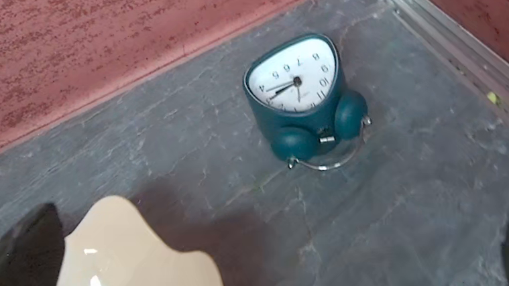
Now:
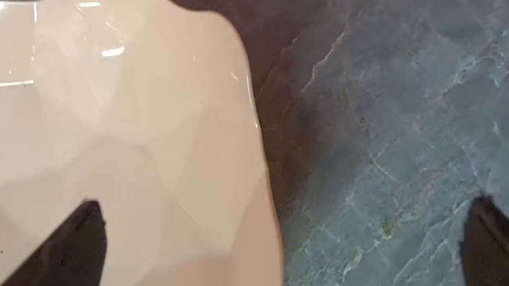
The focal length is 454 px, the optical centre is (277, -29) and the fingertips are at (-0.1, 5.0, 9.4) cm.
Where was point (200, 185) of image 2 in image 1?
out of view
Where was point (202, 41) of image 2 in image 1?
[188, 285]
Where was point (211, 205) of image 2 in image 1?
out of view
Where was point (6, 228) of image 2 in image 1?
out of view
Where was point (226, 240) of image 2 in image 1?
out of view
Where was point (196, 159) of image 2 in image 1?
out of view
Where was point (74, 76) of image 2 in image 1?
out of view
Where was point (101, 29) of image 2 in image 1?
[96, 276]
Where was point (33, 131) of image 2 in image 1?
out of view
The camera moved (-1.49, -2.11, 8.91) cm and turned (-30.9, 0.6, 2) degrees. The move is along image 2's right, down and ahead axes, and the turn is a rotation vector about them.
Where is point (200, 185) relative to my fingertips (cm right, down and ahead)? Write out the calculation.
Same point in image 1: out of view, so can't triangulate
Depth ≈ 24.4 cm
Right of the camera ≈ -4.1 cm
Down from the camera ≈ 10.8 cm
Offset = (right, down, depth) - fingertips = (-4.1, 10.8, 24.4) - (-0.1, 5.0, 9.4) = (-4.0, 5.8, 15.0) cm
Between the fingers? no
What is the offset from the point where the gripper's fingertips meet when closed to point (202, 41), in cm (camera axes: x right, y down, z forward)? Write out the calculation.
Same point in image 1: (188, 285)
Lens distortion: small, but non-square pixels can throw off triangulation
Depth ≈ 23.3 cm
Right of the camera ≈ -3.8 cm
Down from the camera ≈ 3.3 cm
Offset = (right, down, depth) - fingertips = (-3.8, 3.3, 23.3) - (-0.1, 5.0, 9.4) = (-3.7, -1.7, 13.9) cm
Between the fingers? no
